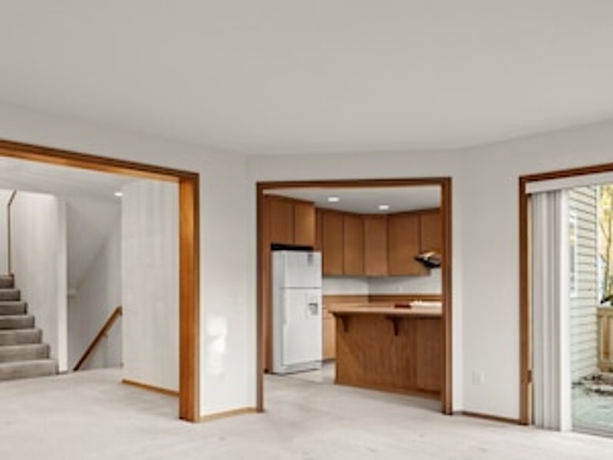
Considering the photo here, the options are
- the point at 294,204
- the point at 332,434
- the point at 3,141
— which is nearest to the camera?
the point at 3,141

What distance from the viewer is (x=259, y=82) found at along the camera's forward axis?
3.73 m

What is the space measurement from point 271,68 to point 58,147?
70.6 inches

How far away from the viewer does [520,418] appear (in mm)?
5165

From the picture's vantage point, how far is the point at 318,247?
902 centimetres

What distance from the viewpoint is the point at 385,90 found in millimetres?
4007

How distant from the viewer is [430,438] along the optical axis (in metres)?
4.54

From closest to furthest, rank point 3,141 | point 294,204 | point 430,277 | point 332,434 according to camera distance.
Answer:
point 3,141 → point 332,434 → point 294,204 → point 430,277

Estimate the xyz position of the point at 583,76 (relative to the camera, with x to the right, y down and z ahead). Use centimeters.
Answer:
(163, -89, 390)

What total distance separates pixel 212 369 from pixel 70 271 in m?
5.27

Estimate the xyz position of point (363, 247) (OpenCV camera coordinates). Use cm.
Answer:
(87, 33, 973)

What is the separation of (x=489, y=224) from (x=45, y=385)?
5.30 metres

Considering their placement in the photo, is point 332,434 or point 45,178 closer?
point 332,434

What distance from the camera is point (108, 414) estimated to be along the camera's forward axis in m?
5.14

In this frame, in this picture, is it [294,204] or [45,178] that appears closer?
[45,178]

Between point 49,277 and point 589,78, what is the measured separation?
7.17m

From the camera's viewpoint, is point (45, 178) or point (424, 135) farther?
point (45, 178)

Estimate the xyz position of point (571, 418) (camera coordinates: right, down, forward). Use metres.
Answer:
(2.23, 1.64, 5.17)

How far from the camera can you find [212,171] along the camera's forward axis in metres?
5.39

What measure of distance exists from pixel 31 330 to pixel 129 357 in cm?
210

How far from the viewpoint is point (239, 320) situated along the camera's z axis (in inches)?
215

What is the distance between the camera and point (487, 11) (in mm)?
2942

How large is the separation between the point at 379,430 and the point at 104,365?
6148 millimetres
